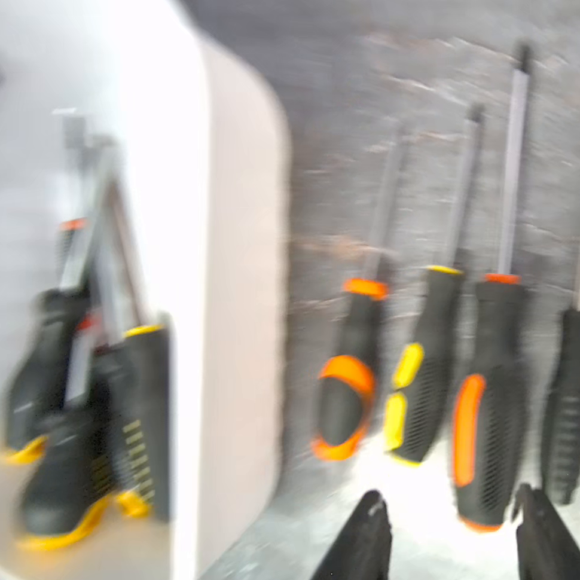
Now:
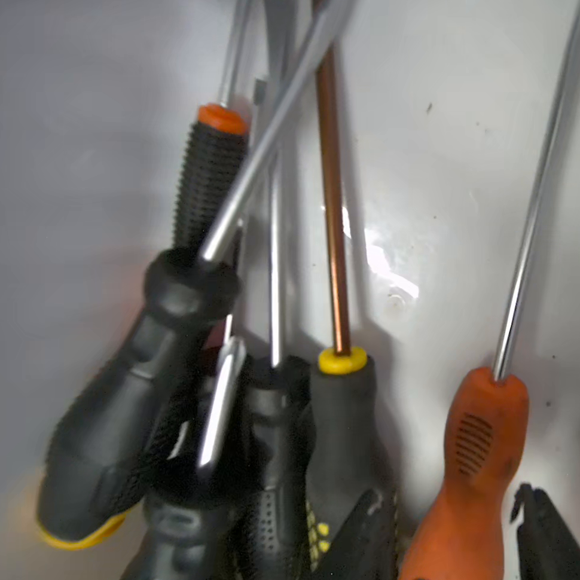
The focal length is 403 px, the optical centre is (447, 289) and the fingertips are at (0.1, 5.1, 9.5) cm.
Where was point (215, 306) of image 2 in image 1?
[76, 313]
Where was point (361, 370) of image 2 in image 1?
[152, 332]
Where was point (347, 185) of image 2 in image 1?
[133, 241]
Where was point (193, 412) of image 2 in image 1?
[70, 371]
